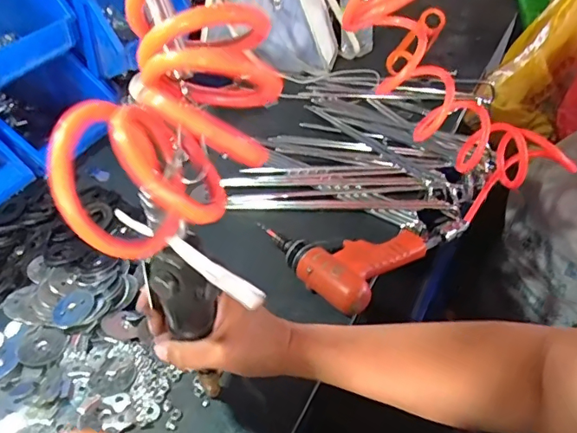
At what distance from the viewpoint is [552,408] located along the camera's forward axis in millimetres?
361

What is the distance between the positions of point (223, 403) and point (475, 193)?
444 mm

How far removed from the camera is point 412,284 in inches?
40.41

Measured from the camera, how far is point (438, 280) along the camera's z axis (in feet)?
2.942

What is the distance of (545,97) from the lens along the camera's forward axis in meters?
1.036

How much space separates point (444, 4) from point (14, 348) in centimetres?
108.2

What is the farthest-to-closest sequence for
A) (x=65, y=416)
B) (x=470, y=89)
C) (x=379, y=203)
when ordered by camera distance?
1. (x=470, y=89)
2. (x=379, y=203)
3. (x=65, y=416)

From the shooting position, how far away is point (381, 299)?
105.7 centimetres

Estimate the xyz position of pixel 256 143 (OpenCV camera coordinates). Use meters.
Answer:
(-0.050, -0.116, 0.785)

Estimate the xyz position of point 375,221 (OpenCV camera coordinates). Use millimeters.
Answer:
(113, 6, 641)

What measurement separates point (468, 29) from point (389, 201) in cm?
67.5

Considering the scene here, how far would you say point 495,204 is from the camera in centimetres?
85.0

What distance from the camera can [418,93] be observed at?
33.45 inches

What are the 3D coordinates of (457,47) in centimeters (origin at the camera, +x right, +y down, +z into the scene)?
(35.6, -35.6, 104.0)

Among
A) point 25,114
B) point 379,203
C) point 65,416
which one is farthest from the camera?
point 25,114

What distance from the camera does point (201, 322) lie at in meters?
0.370

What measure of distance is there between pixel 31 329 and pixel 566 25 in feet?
3.612

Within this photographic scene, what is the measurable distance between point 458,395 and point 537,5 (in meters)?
1.105

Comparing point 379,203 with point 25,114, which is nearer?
point 379,203

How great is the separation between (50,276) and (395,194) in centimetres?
44.1

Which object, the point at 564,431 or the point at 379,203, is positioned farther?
the point at 379,203

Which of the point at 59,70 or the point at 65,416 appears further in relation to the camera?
the point at 59,70

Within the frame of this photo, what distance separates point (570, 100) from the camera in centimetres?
96.6
